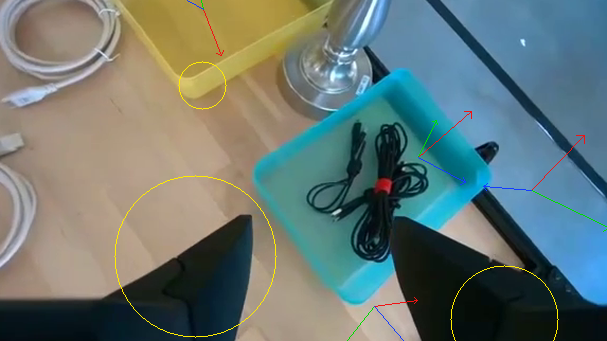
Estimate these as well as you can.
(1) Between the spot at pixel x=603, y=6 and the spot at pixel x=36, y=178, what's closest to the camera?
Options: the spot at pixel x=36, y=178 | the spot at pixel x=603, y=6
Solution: the spot at pixel x=36, y=178
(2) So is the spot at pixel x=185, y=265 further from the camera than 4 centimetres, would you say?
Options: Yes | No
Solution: Yes
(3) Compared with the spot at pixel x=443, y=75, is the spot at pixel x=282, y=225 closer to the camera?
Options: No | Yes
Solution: Yes
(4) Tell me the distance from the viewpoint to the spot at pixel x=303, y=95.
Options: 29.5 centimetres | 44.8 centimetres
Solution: 44.8 centimetres
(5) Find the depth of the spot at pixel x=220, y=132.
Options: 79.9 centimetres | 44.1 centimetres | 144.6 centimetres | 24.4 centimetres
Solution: 44.1 centimetres
